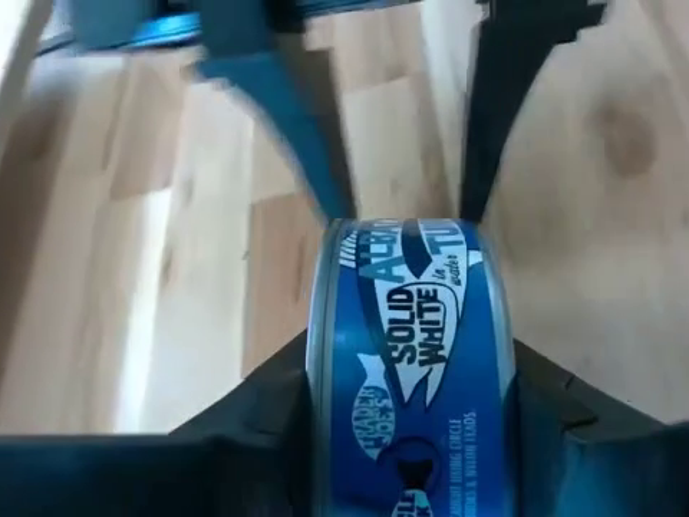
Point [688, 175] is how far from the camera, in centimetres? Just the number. 15
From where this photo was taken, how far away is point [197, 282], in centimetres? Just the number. 19
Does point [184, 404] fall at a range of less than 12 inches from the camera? Yes
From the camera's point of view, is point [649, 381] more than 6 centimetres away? Yes
